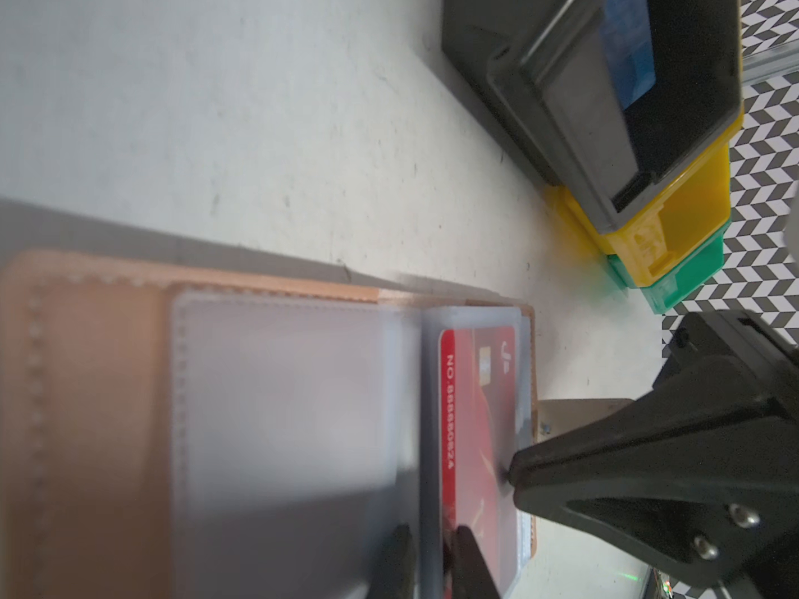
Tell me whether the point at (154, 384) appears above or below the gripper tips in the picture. Above.
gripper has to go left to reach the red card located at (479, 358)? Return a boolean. false
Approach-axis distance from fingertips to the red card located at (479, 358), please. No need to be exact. 0.04 metres.
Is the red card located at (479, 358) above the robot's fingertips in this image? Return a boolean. True.
